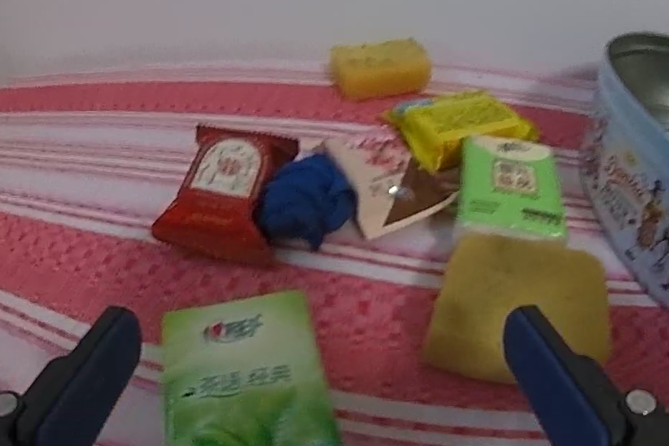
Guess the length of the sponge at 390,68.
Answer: Roughly 2.7 inches.
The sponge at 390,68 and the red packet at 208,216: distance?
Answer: They're about 6.6 inches apart.
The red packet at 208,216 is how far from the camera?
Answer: 7.2 inches, roughly.
